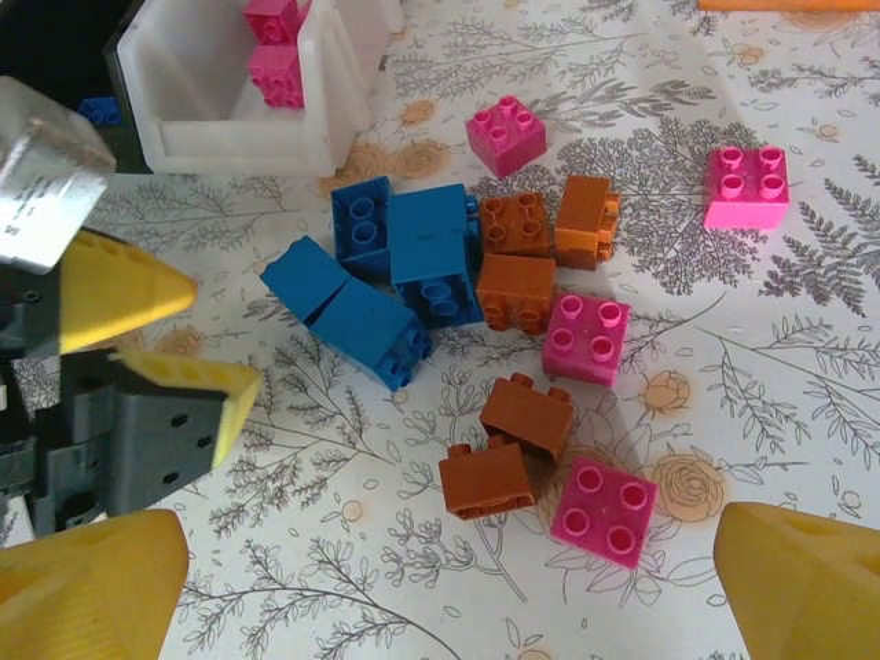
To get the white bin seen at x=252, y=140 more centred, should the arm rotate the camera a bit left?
yes

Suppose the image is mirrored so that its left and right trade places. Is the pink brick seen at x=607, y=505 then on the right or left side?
left

